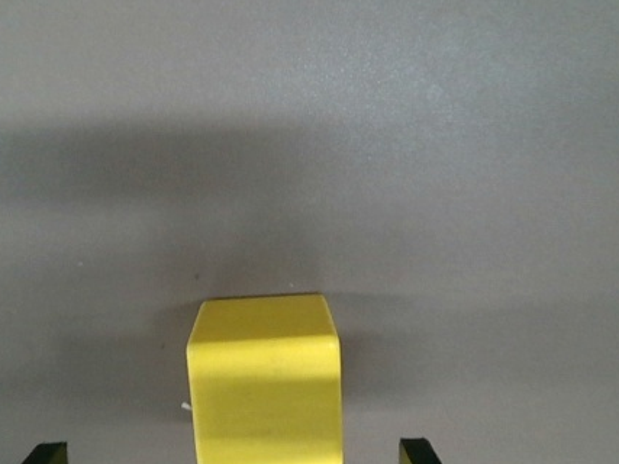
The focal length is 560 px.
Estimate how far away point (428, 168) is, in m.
0.216
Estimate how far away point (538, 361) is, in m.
0.232
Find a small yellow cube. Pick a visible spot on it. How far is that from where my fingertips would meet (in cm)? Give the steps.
Where the fingertips would meet: at (234, 450), depth ~ 16.4 cm
Small yellow cube: at (266, 384), depth ~ 18.3 cm
Forward = object depth - fingertip depth = 18.3 - 16.4 = 1.9 cm
Right of the fingertips ~ 0.9 cm
Down from the fingertips ~ -1.4 cm
Total distance = sqrt(forward**2 + right**2 + down**2) = sqrt(1.9**2 + 0.9**2 + (-1.4)**2) = 2.5 cm
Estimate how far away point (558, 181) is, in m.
0.217
